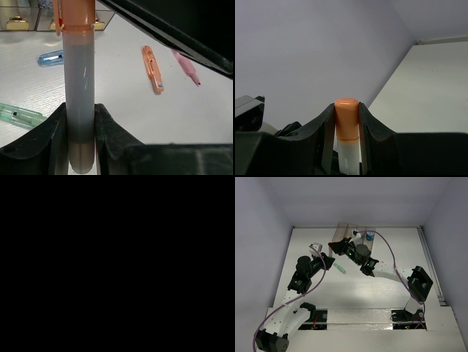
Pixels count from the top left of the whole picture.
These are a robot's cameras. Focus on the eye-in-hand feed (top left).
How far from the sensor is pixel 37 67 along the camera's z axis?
40.4cm

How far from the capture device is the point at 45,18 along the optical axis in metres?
0.41

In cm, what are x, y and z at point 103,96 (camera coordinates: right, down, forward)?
(-2.7, 1.8, 44.1)

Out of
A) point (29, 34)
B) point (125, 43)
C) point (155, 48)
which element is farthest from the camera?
point (155, 48)

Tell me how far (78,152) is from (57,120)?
6.9 centimetres

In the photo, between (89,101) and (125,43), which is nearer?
(89,101)

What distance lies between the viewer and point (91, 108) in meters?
0.11

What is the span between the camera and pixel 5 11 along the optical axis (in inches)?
14.06

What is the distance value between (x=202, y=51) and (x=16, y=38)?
399mm

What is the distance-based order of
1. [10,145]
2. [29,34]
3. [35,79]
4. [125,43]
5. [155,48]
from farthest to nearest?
[155,48] → [125,43] → [29,34] → [35,79] → [10,145]

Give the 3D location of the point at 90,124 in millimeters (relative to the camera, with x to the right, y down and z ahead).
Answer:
(-12, 17, 102)

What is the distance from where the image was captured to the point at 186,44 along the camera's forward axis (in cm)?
8.7

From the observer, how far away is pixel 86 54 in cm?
9.7

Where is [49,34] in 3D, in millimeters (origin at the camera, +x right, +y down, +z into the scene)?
(-137, -107, 446)

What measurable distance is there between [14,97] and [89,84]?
0.30 metres

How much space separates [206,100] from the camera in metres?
0.57

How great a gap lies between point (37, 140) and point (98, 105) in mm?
57

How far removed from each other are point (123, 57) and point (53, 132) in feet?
1.40

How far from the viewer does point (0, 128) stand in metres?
0.33

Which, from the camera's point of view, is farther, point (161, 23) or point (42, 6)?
point (42, 6)

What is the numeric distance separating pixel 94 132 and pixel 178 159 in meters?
0.06

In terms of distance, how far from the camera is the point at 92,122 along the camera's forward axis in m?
0.11

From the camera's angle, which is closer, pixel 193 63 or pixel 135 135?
pixel 135 135
